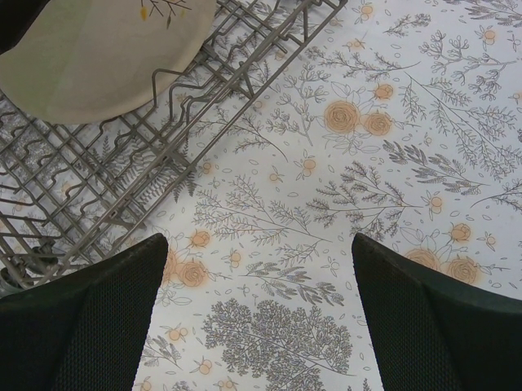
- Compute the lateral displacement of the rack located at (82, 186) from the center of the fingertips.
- Left: 21.2 centimetres
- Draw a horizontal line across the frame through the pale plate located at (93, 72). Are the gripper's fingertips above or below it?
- Below
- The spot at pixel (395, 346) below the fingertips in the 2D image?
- Yes
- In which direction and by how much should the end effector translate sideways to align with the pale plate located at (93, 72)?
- Left: 17.5 centimetres
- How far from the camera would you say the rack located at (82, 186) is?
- 37.8 centimetres
